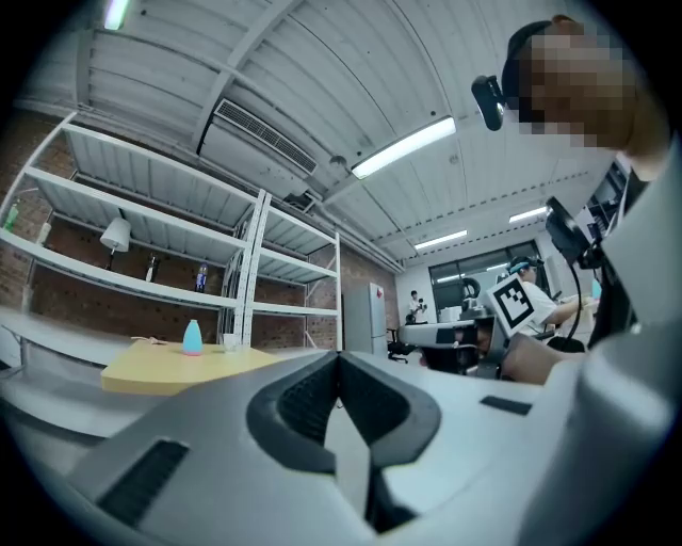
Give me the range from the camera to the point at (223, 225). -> 143 cm
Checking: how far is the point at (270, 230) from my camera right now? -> 162 cm
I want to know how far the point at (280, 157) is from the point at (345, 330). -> 259 cm
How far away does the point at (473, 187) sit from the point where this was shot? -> 211 cm
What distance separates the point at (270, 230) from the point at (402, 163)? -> 194 cm
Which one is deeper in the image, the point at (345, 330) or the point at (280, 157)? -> the point at (345, 330)
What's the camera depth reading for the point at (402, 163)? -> 189 cm
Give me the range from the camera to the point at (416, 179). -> 213 cm
